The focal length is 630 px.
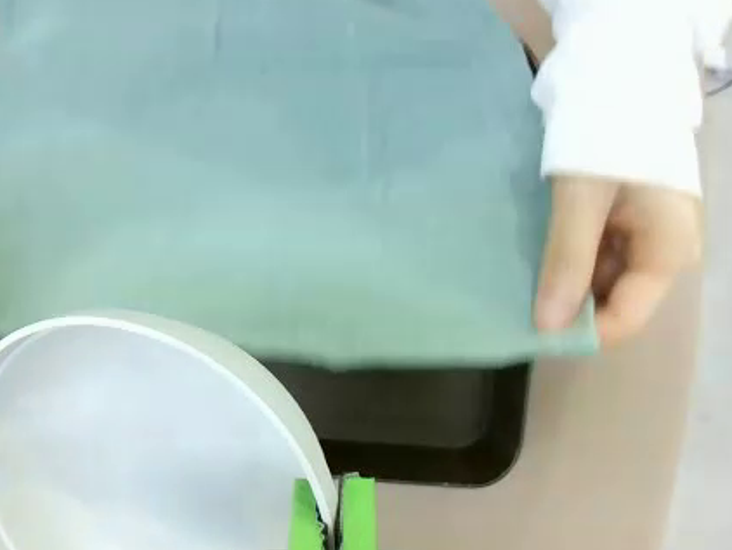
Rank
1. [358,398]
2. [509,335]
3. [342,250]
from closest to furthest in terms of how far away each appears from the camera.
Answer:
[509,335], [342,250], [358,398]

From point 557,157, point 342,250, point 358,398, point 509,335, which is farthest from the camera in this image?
point 358,398

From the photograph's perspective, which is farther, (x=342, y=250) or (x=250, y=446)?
(x=342, y=250)

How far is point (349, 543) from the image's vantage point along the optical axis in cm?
12.1

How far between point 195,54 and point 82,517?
329mm

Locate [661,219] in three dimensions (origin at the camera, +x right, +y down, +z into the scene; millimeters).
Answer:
(139, -28, 274)

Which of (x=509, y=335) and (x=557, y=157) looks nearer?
(x=557, y=157)

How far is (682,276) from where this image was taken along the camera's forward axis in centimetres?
39.4

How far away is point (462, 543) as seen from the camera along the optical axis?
0.41 meters

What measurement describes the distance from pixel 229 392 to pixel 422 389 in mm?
272

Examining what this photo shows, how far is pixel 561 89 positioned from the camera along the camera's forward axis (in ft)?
0.94

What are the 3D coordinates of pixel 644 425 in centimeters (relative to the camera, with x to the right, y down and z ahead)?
(19.5, 10.0, 40.1)

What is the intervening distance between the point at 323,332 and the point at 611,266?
0.16 meters

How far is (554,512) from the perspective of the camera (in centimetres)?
40.8

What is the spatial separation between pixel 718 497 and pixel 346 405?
132.6 centimetres

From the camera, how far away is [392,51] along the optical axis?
0.39m

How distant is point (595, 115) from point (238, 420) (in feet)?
0.71

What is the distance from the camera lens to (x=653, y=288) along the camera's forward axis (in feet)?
0.94

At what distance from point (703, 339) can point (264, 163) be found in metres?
1.24

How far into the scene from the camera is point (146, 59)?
40.6 centimetres

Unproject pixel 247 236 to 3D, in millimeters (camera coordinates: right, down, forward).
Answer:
(-72, -24, 379)

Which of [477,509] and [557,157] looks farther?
[477,509]

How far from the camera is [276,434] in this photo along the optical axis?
0.492ft
